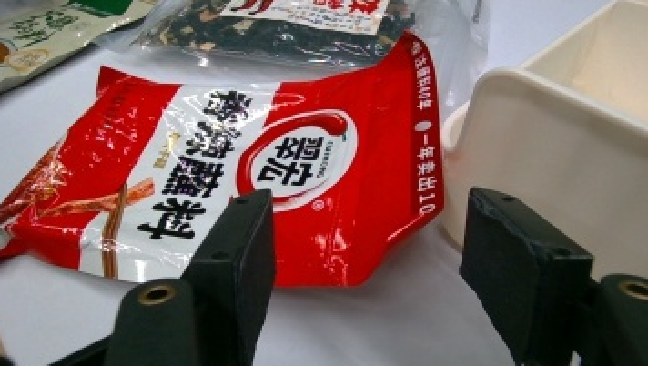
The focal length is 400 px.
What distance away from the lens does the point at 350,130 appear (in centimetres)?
20.5

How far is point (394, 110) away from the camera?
0.661 ft

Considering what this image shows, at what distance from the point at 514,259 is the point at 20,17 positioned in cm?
45.1

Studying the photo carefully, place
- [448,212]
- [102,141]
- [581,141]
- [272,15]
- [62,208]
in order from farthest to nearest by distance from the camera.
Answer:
[272,15] > [102,141] > [62,208] > [448,212] > [581,141]

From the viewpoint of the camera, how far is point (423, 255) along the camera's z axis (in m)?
0.173

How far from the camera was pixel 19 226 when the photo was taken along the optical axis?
18.3 cm

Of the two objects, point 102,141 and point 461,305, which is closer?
point 461,305

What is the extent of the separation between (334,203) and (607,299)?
0.114m

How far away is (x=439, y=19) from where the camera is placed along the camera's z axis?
0.290 meters

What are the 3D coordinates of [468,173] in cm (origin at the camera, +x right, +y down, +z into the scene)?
(4.9, -0.3, 13.2)

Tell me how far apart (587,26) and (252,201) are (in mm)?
196

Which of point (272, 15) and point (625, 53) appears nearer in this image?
point (625, 53)

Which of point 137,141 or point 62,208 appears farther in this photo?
point 137,141

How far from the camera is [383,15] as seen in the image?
0.288 metres

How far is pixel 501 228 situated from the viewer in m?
0.080

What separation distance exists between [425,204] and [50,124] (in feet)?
0.822

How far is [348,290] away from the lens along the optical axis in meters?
0.165

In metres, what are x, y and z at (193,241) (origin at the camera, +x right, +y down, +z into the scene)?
(-0.057, 0.026, 0.177)

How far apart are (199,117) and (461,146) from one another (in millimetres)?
162

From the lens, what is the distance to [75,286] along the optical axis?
6.97 inches

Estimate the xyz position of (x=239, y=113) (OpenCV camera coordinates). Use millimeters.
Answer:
(-50, -41, 239)

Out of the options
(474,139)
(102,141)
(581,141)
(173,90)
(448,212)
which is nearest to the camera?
(581,141)
